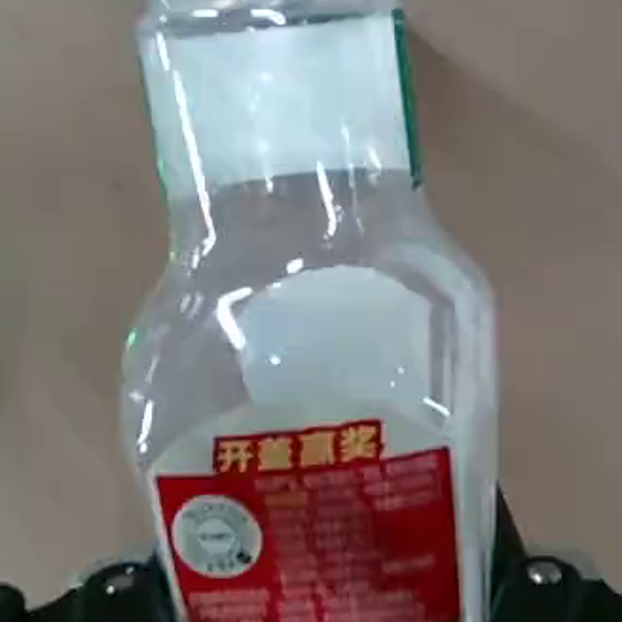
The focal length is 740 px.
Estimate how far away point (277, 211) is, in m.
0.105
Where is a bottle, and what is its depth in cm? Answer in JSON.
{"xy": [308, 397], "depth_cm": 9.9}
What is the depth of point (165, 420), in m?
0.101
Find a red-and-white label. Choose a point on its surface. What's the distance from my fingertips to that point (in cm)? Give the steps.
Where the fingertips would meet: pixel (356, 497), depth ≈ 15.6 cm
Red-and-white label: pixel (315, 539), depth ≈ 10.0 cm
Ahead = object depth − fingertip depth = 10.0 − 15.6 = -5.6 cm
Right of the fingertips ≈ -0.3 cm
Down from the fingertips ≈ -1.4 cm
Distance = √(ahead² + right² + down²) = √((-5.6)² + (-0.3)² + (-1.4)²) = 5.8 cm
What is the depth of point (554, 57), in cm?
65.4
